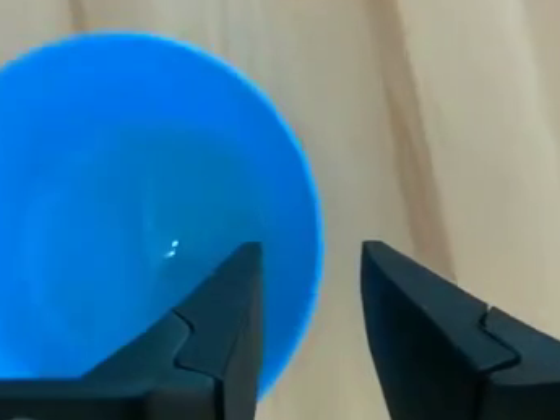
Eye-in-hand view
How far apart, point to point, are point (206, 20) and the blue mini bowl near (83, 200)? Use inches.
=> 3.2 in
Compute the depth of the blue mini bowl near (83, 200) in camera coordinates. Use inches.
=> 7.5 in
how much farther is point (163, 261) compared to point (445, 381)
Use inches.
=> 4.7 in
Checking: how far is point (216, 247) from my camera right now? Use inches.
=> 7.4 in
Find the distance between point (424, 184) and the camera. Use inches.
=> 7.4 in
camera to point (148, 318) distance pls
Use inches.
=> 7.4 in
